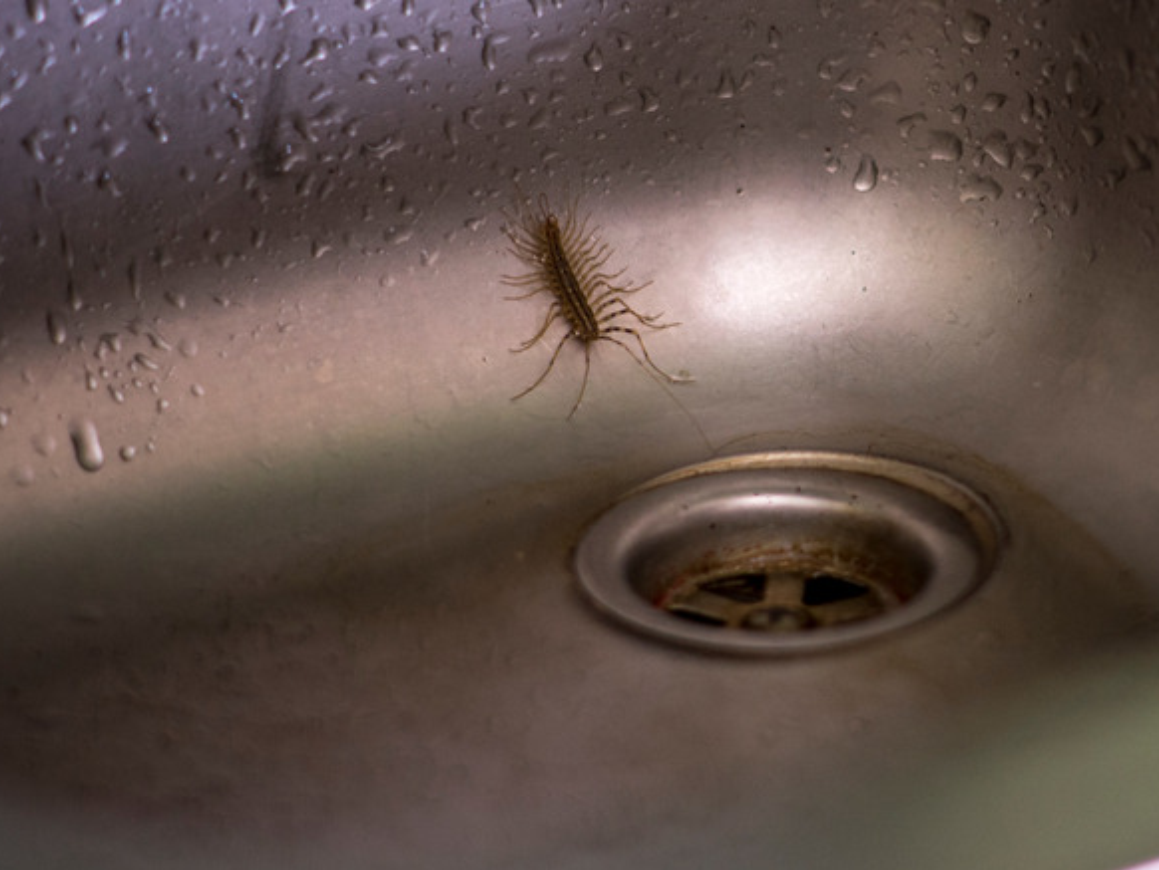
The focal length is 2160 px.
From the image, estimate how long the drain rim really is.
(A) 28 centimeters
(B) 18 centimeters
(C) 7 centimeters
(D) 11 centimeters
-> C
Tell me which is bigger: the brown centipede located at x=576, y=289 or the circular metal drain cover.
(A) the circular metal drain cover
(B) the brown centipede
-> A
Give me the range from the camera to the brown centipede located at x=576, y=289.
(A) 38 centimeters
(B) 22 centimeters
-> A
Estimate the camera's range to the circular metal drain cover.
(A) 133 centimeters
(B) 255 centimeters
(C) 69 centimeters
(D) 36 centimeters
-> D
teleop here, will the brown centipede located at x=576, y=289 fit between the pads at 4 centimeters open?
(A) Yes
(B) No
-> A
